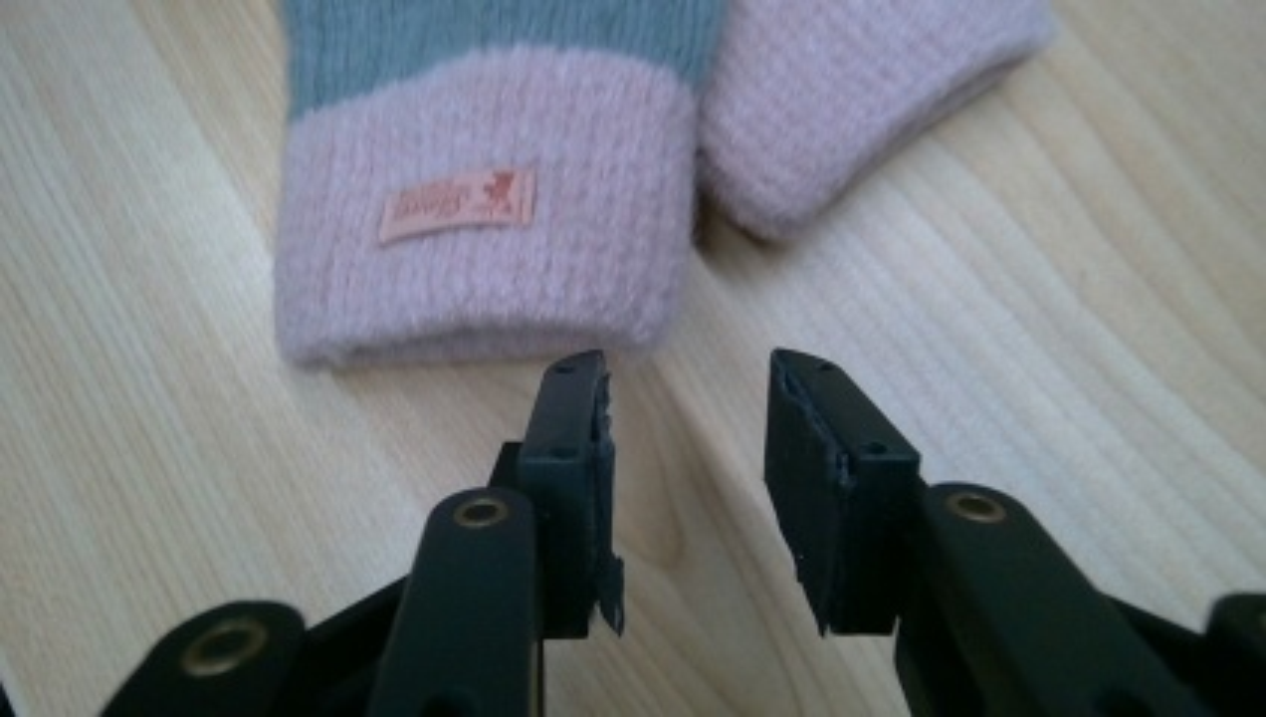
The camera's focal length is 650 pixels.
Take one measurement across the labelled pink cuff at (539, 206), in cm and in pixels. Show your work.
Physical size ≈ 8.1 cm
Opposite edges: (285, 206), (691, 206)
Size in the image = 691 - 285 = 406 px
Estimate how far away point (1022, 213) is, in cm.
13.8
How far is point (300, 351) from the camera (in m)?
0.126
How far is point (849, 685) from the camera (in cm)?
11.9
